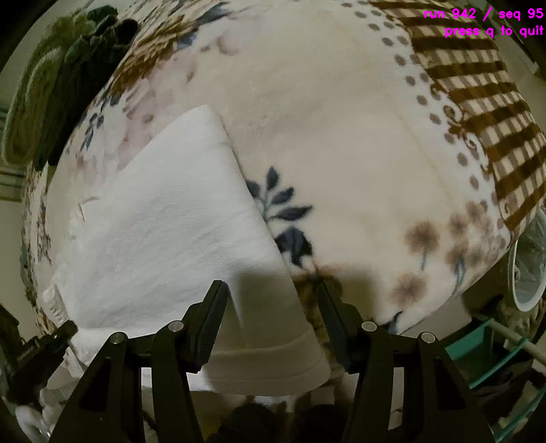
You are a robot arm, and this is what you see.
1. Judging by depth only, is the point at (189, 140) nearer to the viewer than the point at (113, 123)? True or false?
true
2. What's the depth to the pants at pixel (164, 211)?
roughly 0.150 metres
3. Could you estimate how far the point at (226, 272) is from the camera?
roughly 0.140 metres
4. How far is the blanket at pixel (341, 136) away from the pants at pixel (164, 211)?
roughly 0.150 metres
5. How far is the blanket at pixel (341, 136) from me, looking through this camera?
roughly 0.144 metres
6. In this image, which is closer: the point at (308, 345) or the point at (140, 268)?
the point at (308, 345)
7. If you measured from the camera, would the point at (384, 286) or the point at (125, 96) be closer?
the point at (384, 286)
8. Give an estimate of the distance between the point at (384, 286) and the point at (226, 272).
roughly 0.117 metres
